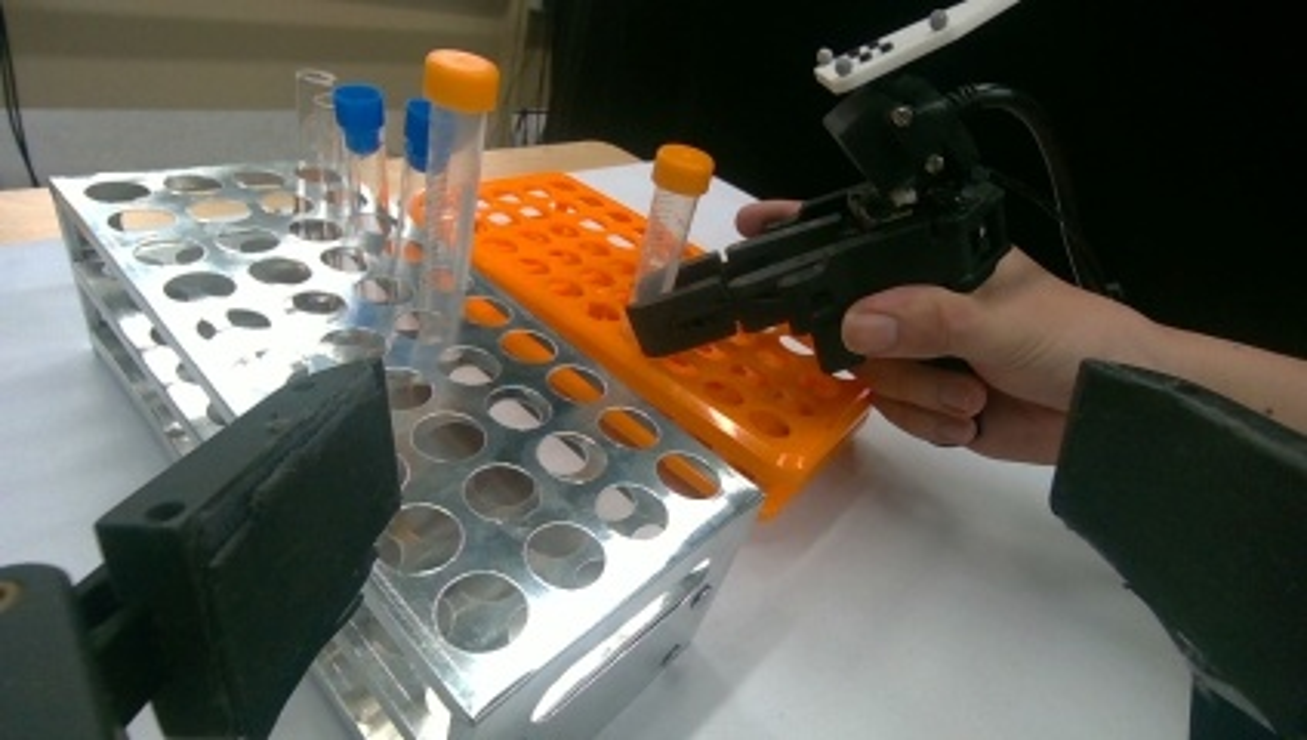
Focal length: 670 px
Input: If a robot asked for the item further right, in the camera's view, chose wrongly, which did it take, the blue cap located at column 362, row 100 or the orange-capped tube located at column 682, row 164?
a) the orange-capped tube
b) the blue cap
Output: b
Input: Would nudging the orange cap located at column 460, row 81 rightward in the camera's view give it more room from the orange-capped tube located at column 682, row 164?
a) no
b) yes
Output: a
